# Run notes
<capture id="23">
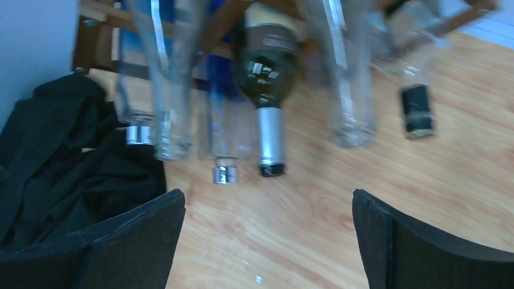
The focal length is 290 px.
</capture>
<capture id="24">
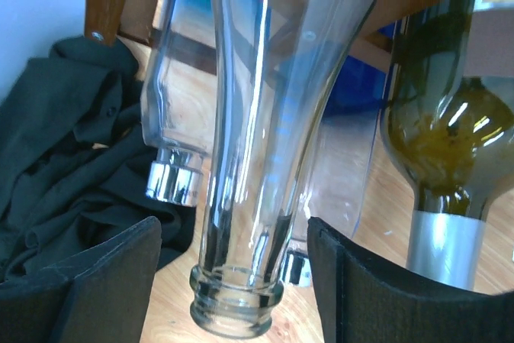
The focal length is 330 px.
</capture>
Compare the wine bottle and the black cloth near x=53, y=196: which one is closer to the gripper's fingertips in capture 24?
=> the wine bottle
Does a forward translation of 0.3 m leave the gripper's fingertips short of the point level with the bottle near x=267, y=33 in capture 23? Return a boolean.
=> false
